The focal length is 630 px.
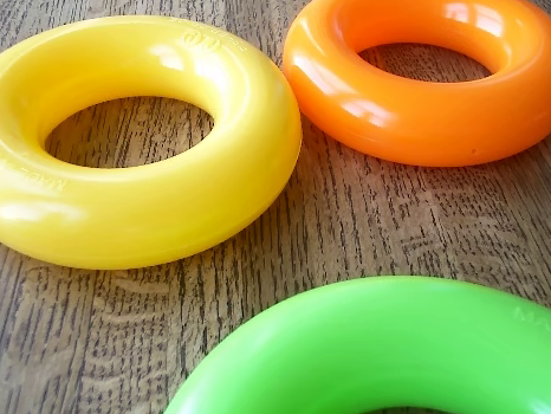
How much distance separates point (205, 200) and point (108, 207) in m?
0.02

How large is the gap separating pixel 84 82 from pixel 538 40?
13.3 centimetres

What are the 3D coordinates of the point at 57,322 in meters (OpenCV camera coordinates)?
(-0.049, 0.026, 0.138)

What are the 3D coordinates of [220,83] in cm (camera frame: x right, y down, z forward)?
(-1.5, -3.4, 17.1)

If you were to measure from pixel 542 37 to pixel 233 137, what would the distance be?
0.10 metres

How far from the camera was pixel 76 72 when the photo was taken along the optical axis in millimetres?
176

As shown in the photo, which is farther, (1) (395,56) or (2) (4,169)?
(1) (395,56)

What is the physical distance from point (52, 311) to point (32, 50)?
0.247 ft

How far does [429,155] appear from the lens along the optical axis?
0.561ft

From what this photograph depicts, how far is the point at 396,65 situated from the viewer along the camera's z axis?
21.3 centimetres

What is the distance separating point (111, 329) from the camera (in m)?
0.14

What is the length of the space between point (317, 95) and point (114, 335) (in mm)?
86

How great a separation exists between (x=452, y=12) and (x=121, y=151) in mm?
116

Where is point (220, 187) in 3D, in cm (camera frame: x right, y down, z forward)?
(-1.2, -0.4, 14.2)

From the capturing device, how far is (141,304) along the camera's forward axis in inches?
5.64

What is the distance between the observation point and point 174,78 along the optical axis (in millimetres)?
185

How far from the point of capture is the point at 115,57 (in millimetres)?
180

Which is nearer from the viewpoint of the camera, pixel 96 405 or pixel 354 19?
pixel 96 405

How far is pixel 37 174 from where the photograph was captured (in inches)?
5.40

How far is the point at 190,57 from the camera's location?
0.18 meters
